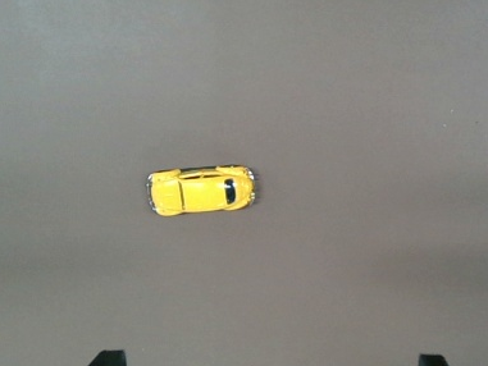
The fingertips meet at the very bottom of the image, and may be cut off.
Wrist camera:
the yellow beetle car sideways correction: Left by 0.082 m.
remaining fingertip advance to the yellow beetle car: 0.337 m.
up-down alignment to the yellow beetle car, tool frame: Up by 0.017 m.
